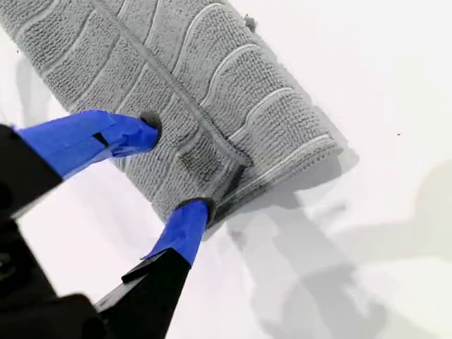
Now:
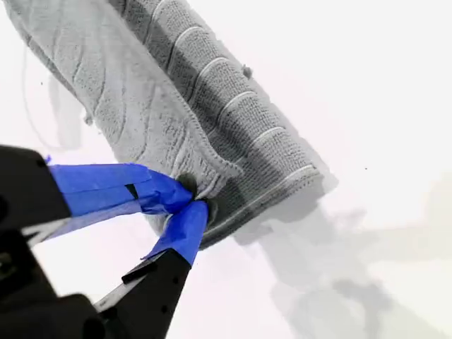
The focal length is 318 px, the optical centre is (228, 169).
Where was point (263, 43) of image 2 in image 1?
out of view
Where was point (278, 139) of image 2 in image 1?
[286, 102]
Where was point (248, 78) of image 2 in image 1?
[252, 31]
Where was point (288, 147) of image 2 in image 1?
[299, 113]
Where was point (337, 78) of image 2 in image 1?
[367, 25]
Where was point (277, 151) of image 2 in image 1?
[285, 117]
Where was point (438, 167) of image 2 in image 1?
out of view
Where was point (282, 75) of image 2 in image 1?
[294, 27]
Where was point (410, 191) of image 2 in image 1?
out of view
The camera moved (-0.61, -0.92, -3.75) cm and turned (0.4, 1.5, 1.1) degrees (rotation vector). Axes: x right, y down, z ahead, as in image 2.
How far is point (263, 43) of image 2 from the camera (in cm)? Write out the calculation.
Match in image 1: out of view, so can't triangulate
Estimated depth ~ 17.9 cm
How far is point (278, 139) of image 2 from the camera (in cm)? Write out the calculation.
Match in image 1: (286, 102)
Lens distortion: small
Corrected for the turn = (286, 102) rotated by (-0.4, -1.5, -1.1) degrees = (276, 104)
Disparity in y = 104 - 139 = -35 px
Pixels from centre = 104 - 169 = -65 px
Depth = (focal length * move down - pixels from centre * move ahead) / disparity = (318 * (-0.92) - (-65) * (-3.75)) / (-35) = (-292.56 - 243.75) / (-35) = -536.31 / (-35) = 15.3 cm
